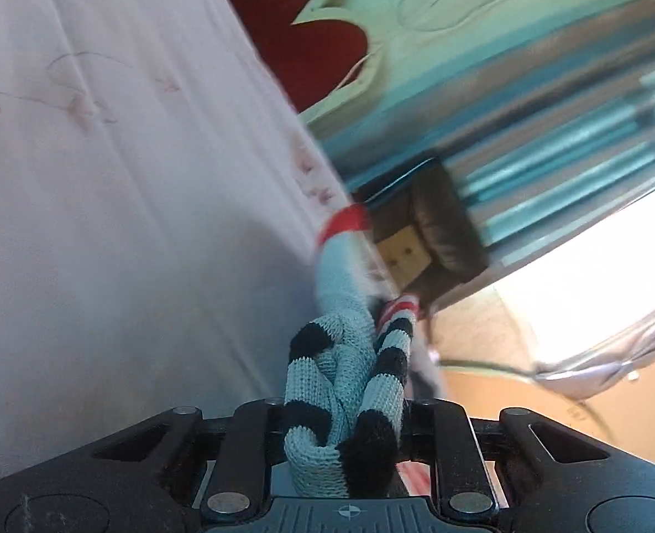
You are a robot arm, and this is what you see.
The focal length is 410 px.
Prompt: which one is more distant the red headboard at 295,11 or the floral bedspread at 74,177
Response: red headboard

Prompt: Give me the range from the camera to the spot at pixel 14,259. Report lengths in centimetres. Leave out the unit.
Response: 8.6

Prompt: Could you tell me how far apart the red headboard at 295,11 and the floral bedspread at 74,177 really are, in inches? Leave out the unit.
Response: 66.9

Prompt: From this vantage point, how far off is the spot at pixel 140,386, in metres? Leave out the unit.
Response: 0.108

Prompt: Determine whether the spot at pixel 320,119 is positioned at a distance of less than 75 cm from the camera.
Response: No

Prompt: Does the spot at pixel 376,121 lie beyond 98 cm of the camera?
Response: Yes

